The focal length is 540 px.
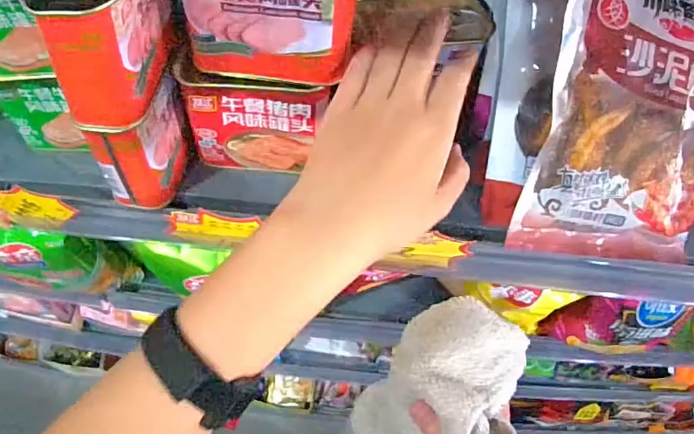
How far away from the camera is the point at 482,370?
0.308 metres

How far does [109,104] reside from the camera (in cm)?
27.3

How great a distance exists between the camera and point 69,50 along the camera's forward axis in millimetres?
233

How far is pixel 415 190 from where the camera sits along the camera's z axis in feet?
0.870

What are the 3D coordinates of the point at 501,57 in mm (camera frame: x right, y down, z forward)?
(105, -109, 343)

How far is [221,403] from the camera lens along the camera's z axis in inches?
9.59

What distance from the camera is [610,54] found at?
29.7cm

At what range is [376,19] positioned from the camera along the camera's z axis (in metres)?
0.343

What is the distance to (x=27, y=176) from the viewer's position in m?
0.383

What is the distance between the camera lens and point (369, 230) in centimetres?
25.8

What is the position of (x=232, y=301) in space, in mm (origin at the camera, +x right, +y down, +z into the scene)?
(-52, 38, 238)

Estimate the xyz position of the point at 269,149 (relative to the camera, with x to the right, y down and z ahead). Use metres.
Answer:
(-0.053, -0.046, 0.363)
